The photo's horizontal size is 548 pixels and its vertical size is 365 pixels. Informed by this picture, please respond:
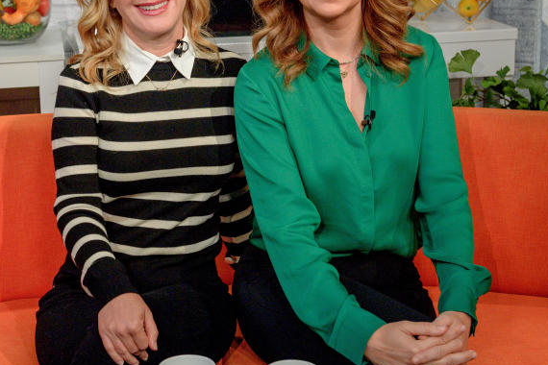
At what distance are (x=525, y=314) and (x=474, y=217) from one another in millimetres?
263

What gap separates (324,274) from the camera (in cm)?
180

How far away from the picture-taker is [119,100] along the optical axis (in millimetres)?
1975

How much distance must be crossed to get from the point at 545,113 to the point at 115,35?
1044mm

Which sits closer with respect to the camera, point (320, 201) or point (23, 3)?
point (320, 201)

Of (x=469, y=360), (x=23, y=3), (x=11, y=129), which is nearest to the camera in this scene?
(x=469, y=360)

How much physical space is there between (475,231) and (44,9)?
165cm

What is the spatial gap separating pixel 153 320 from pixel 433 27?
2.01m

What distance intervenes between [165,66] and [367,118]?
44cm

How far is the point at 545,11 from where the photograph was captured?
3.59 metres

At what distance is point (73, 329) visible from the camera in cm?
187

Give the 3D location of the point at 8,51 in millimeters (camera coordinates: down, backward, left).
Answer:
(-420, -3074, 852)

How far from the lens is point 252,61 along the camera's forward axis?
77.9 inches

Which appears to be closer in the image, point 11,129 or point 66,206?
point 66,206

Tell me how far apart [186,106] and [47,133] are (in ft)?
1.44

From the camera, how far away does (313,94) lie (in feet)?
6.37

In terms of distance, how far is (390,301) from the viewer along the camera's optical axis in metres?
1.83

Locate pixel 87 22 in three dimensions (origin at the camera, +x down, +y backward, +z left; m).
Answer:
(-0.33, -1.99, 0.39)

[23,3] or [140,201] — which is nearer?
[140,201]

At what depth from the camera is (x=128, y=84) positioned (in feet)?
6.56

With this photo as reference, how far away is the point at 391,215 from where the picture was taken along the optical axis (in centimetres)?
195

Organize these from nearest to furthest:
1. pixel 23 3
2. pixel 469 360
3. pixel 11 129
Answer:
pixel 469 360
pixel 11 129
pixel 23 3

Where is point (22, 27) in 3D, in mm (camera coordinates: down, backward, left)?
(-505, -3122, 818)
